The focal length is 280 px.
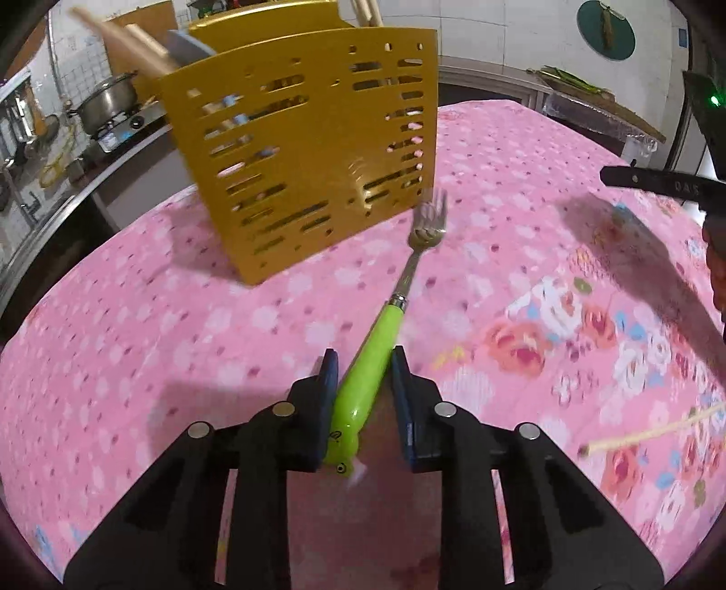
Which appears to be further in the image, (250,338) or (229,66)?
(250,338)

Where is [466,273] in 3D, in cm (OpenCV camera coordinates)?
(6.0, -0.9, 15.4)

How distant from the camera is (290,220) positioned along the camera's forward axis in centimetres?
15.0

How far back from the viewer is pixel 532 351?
12.1 centimetres

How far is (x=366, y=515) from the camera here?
84 mm

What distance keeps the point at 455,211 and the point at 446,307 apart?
0.281ft

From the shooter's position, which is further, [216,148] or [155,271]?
[155,271]

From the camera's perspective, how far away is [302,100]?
10.6 cm

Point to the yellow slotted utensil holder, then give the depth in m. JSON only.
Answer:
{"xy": [309, 150], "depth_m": 0.127}

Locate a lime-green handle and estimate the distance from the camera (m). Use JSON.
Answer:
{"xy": [379, 350], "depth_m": 0.121}

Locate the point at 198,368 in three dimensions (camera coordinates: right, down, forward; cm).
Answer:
(-8.8, 4.2, 12.7)

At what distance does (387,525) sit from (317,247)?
0.509 ft

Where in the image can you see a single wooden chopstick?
(654, 434)

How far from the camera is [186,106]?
3.08 inches

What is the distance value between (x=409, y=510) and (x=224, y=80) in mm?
188

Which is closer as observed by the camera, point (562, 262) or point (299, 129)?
point (299, 129)

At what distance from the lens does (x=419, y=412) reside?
7.9 cm

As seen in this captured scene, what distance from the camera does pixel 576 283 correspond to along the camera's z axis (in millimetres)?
144

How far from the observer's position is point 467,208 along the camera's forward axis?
19.2 centimetres

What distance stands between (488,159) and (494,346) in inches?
8.37
